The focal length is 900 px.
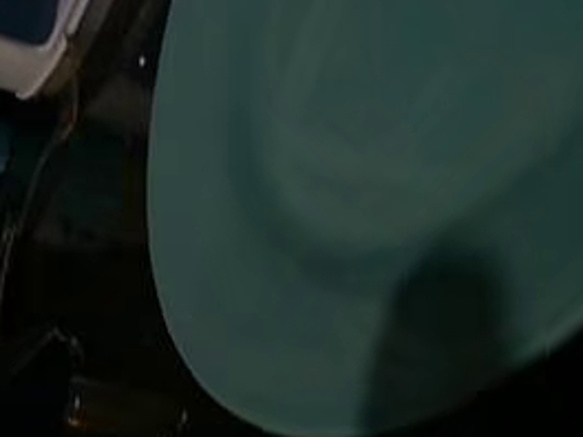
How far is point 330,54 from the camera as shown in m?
0.23

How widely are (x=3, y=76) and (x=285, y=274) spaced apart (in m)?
0.34

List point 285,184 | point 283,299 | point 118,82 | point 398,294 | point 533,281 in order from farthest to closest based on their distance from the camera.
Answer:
point 118,82, point 285,184, point 283,299, point 398,294, point 533,281

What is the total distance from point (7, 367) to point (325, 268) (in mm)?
97

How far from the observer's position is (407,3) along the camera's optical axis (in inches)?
7.84

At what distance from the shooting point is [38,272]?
0.44m

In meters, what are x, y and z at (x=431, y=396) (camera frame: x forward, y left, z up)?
(0.133, -0.020, -0.026)

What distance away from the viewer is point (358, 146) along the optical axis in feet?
0.66

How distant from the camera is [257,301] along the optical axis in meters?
0.19

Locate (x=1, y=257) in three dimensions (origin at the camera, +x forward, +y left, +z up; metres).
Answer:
(0.501, 0.163, -0.022)

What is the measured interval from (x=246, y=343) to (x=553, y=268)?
8.0 centimetres

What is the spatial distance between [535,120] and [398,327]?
0.136 ft

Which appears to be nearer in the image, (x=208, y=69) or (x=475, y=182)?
(x=475, y=182)

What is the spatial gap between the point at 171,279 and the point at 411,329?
9.2 cm

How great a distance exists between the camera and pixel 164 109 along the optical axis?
265 millimetres

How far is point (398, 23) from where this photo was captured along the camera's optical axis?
0.20 meters

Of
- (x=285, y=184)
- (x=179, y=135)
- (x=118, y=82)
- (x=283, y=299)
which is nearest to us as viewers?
(x=283, y=299)

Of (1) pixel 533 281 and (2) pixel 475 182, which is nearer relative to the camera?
(1) pixel 533 281

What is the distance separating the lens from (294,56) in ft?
0.79

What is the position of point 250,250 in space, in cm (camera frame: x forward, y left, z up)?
(20.8, 0.9, -0.7)

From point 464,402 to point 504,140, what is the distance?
51 millimetres

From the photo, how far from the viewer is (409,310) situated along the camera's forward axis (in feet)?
0.50

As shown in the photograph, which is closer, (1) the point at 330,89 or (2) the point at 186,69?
(1) the point at 330,89
